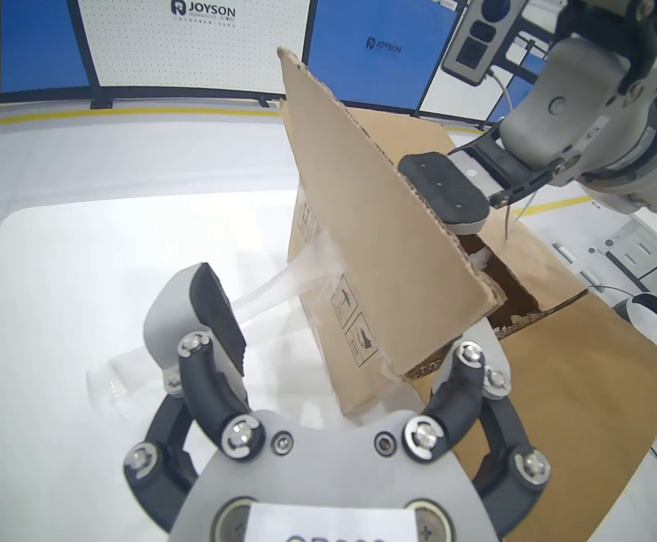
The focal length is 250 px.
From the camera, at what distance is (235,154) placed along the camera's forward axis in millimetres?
1637

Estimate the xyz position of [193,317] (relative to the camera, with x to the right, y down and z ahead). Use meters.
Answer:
(-0.049, 0.016, 0.085)

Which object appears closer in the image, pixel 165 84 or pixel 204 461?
pixel 204 461

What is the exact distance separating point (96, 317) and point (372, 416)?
1.163 ft

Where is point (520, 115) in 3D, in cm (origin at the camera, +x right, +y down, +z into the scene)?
(10.3, -8.6, 12.8)

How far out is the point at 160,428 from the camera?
0.238 ft

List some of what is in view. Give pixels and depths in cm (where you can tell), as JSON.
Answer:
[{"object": "clear tape strip", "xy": [271, 293]}, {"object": "open cardboard box", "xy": [564, 384], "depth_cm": 18.1}, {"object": "white table", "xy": [102, 247], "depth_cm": 33.9}]

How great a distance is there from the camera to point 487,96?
116.28 inches

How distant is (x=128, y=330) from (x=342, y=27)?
2641 millimetres

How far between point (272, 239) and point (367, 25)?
2.548m

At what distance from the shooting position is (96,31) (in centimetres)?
138.0

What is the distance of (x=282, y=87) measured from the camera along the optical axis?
211.7 cm

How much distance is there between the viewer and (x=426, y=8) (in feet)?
6.410

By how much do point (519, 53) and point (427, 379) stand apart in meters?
4.047

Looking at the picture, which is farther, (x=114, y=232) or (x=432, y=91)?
(x=432, y=91)

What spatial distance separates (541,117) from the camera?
11.9 cm

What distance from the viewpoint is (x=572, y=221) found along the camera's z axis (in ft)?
7.375
